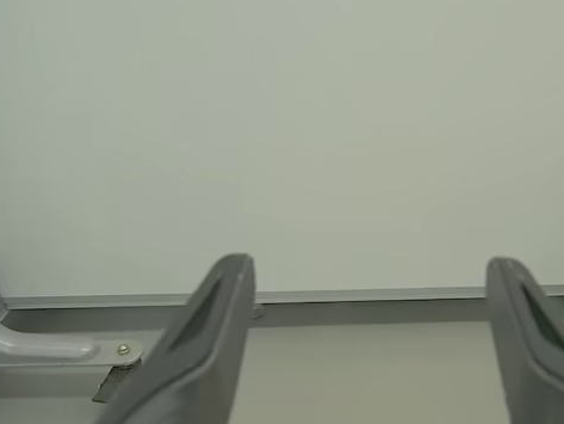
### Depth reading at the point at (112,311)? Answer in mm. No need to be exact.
Around 936 millimetres

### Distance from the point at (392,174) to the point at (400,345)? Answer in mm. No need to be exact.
Around 263 millimetres

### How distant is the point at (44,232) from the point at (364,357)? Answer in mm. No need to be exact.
Around 478 millimetres

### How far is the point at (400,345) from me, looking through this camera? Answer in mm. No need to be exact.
Around 858 millimetres

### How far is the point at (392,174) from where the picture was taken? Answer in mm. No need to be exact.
Around 780 millimetres

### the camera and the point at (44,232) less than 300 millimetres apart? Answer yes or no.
No

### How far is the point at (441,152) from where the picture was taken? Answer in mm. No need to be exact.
Around 763 millimetres

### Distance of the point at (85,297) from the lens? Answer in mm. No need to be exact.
Around 887 millimetres

